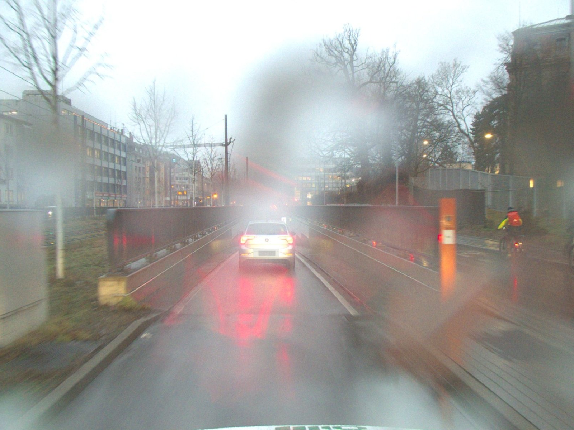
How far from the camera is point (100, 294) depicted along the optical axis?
927 cm

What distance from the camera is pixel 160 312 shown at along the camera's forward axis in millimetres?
8510

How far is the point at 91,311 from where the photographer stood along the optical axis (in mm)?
8430

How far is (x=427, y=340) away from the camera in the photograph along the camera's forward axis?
6559 mm

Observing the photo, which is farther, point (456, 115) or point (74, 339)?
point (456, 115)

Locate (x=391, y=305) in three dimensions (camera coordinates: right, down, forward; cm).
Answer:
(169, 140, 940)

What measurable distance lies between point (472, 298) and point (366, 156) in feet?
199

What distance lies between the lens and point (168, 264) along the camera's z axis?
41.8 ft

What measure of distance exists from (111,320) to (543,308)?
6146mm

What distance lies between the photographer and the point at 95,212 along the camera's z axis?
199 feet

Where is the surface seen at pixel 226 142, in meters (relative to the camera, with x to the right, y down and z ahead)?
(-5.89, -6.76, 56.72)

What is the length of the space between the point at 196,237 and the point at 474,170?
107 ft

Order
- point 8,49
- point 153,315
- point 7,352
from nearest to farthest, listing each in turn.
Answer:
point 7,352, point 153,315, point 8,49

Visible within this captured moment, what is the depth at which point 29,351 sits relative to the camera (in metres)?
5.94

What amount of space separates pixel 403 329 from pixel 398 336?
39cm

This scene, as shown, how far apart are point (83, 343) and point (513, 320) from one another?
16.7 feet

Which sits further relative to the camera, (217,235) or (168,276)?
(217,235)

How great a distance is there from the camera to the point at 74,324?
726 centimetres

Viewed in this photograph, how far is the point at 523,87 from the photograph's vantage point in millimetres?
50271

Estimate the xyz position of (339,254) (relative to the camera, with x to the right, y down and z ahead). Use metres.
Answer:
(1.99, 1.44, 21.89)

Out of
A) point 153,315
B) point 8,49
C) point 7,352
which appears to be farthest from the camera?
point 8,49

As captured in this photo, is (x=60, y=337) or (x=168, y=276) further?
(x=168, y=276)

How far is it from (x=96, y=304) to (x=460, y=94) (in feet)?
184
